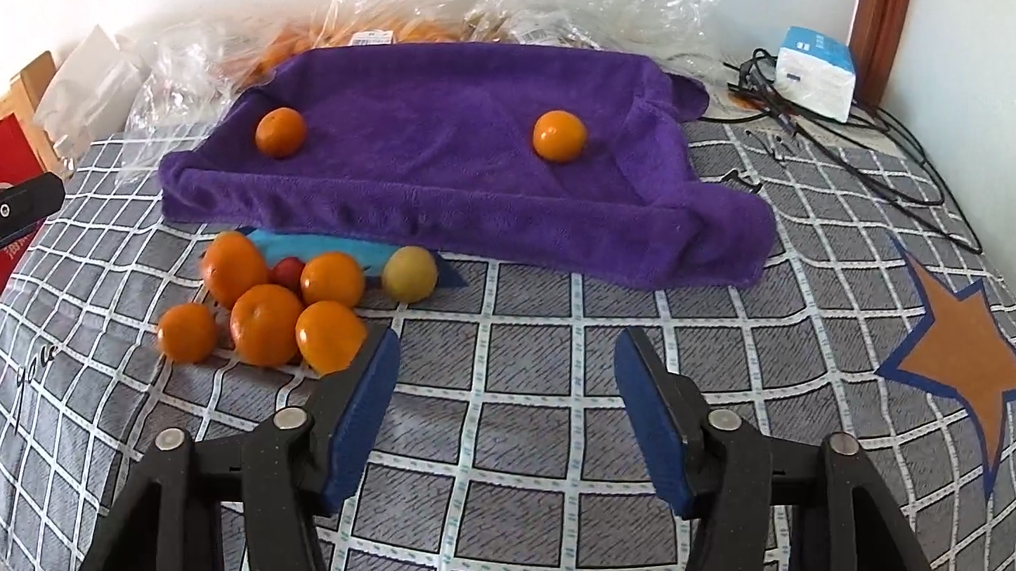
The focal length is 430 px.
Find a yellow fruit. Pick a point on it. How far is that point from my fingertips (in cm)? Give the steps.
Where the fingertips would meet: at (511, 343), depth ≈ 12.9 cm
Yellow fruit: at (412, 272), depth ≈ 20.0 cm
Forward = object depth − fingertip depth = 20.0 − 12.9 = 7.1 cm
Right of the fingertips ≈ -4.6 cm
Down from the fingertips ≈ -1.4 cm
Distance = √(forward² + right² + down²) = √(7.1² + (-4.6)² + (-1.4)²) = 8.6 cm
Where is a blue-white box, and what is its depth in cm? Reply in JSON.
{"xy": [816, 72], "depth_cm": 33.1}
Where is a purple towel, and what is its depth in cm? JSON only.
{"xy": [443, 146], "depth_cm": 29.6}
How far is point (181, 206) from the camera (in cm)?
24.8
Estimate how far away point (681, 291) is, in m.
0.210
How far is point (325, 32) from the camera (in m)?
0.423
